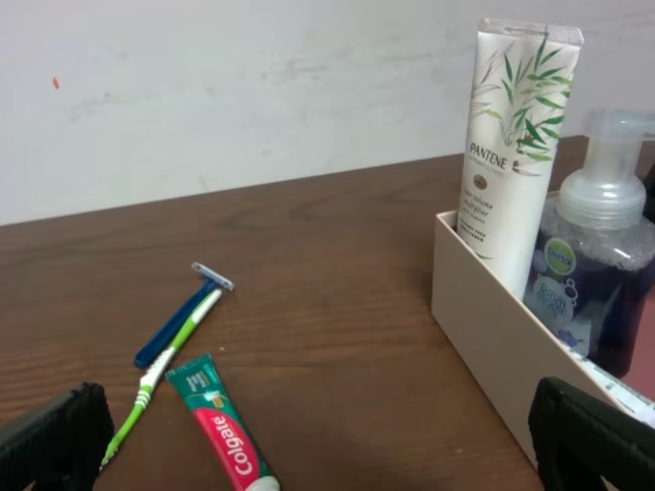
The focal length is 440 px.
estimated depth of the surface at <632, 471> - 6 cm
greater camera distance (the surface at <67, 423>, the surface at <178, 458>) - the surface at <178, 458>
the surface at <199, 453> compared to the surface at <335, 356>, nearer - the surface at <199, 453>
